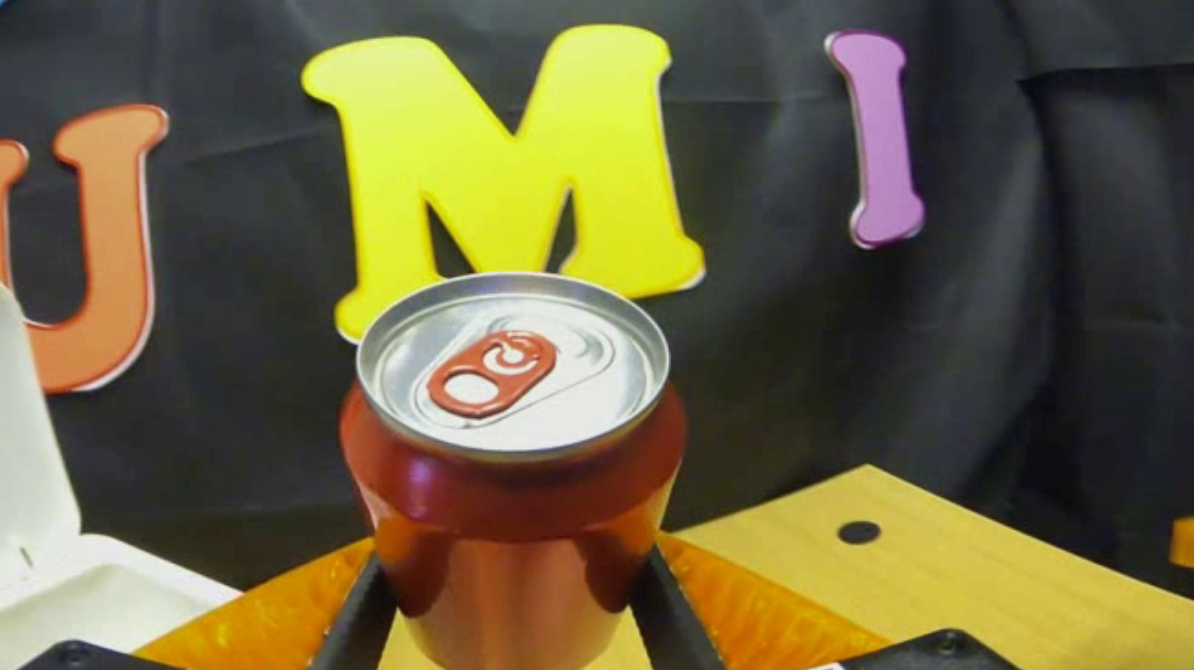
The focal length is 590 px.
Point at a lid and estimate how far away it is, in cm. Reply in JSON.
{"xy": [515, 357], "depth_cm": 9.8}
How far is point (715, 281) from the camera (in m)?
0.552
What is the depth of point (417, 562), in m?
0.098
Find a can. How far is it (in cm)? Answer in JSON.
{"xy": [515, 430], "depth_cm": 8.5}
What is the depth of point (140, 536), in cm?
46.2
